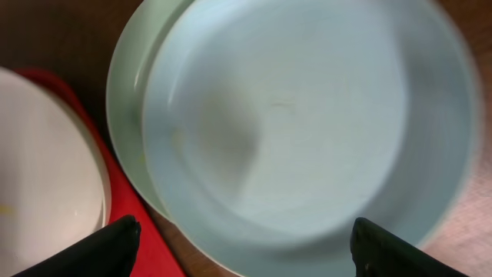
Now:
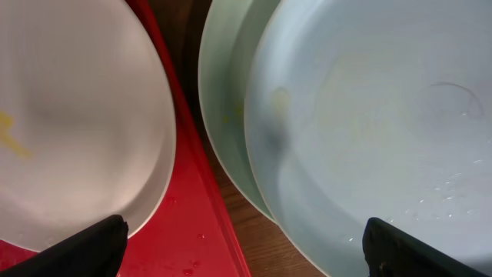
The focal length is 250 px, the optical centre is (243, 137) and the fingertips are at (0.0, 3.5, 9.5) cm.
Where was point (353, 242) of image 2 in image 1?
[248, 237]
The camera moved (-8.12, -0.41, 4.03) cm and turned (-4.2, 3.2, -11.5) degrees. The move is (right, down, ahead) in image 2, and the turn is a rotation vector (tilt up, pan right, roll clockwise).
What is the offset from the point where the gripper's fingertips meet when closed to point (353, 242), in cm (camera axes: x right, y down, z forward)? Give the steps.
Match in image 1: (248, 237)
Lens distortion: small
Without the rotation = (248, 237) rotated by (4.2, -3.2, 11.5) degrees = (216, 214)
Disparity in x = 216 - 353 = -137 px
Pixels from centre = 216 - 243 = -27 px
Depth = (focal length * move right - pixels from centre * move ahead) / disparity = (250 * (-8.12) - (-27) * 4.03) / (-137) = (-2030 - (-108.81)) / (-137) = -1921.19 / (-137) = 14.0 cm
Right of the camera = (x - centre x) * depth / focal length = (353 - 243) * 14.0 / 250 = 6.2 cm
Down from the camera = (y - centre y) * depth / focal length = (242 - 137) * 14.0 / 250 = 5.9 cm
From the fingertips = (right, down, depth) - fingertips = (6.2, 5.9, 14.0) - (0.0, 3.5, 9.5) = (6.2, 2.4, 4.5) cm
Between the fingers? no
